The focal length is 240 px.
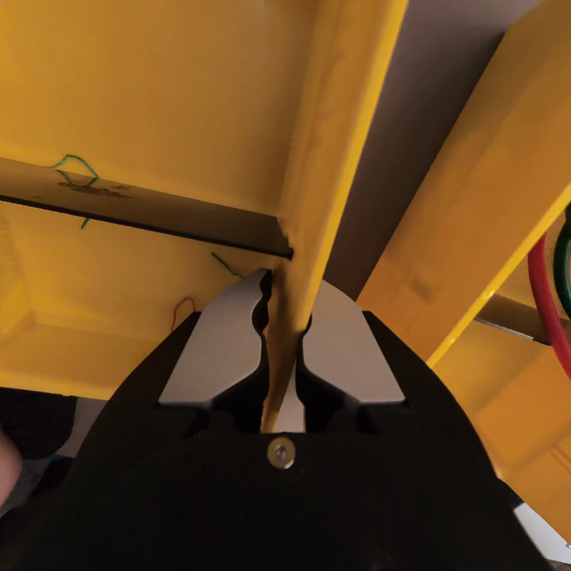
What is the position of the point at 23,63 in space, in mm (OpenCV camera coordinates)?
(-143, -121, 131)

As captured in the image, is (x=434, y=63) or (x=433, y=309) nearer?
(x=433, y=309)

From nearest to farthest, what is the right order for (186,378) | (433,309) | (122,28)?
(186,378)
(433,309)
(122,28)

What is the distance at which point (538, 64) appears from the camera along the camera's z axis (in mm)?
96

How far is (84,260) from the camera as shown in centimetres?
17.9

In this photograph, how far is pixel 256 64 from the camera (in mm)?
134

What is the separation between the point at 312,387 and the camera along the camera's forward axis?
2.77 inches

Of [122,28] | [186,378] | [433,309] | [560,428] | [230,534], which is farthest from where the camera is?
[560,428]

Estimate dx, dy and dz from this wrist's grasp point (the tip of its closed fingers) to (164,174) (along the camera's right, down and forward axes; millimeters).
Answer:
(-78, -66, 11)

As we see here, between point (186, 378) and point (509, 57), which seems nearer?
point (186, 378)

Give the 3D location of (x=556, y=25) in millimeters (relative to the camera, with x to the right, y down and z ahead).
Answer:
(106, -102, 94)

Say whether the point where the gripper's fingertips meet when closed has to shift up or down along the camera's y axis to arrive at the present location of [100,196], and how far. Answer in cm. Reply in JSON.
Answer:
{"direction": "up", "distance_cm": 3.7}

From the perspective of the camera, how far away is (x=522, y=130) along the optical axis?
9.2 cm

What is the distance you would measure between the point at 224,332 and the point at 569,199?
0.370 ft

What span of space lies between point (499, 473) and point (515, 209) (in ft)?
0.906

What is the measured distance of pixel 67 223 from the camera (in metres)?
0.166

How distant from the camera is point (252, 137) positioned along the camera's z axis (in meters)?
0.149

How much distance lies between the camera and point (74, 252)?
6.92 inches

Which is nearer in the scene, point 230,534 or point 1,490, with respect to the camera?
point 230,534

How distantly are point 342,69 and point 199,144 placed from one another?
0.345 ft

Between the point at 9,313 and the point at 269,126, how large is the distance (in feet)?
0.758

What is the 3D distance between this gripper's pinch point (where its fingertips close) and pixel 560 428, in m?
0.263

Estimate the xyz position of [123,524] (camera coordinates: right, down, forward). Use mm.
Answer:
(-28, 41, 41)

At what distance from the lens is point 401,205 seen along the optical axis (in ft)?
0.551

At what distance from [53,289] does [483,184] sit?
284 mm

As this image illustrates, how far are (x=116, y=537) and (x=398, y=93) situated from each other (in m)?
0.207

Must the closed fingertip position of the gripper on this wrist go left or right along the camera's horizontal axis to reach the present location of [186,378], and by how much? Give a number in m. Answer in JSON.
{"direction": "left", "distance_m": 0.028}
